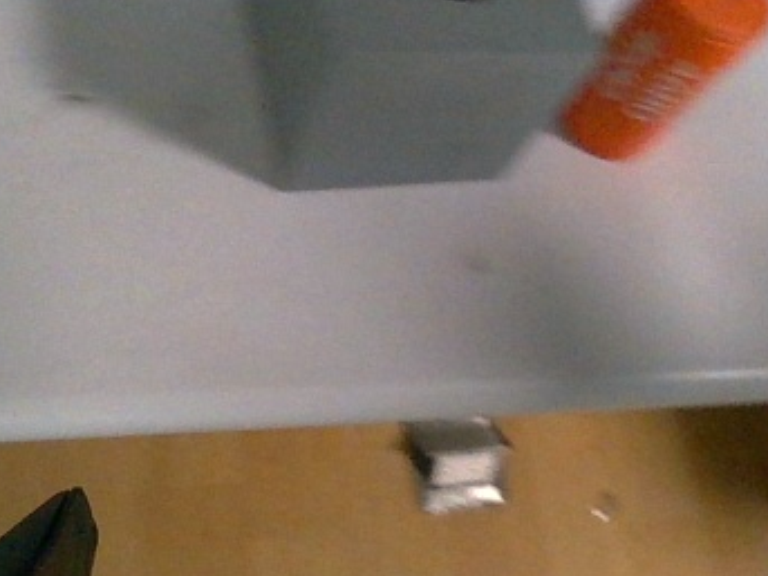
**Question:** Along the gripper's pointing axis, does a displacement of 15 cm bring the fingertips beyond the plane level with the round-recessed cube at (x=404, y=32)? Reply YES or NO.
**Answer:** NO

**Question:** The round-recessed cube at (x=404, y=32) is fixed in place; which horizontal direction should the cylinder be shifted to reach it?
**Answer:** left

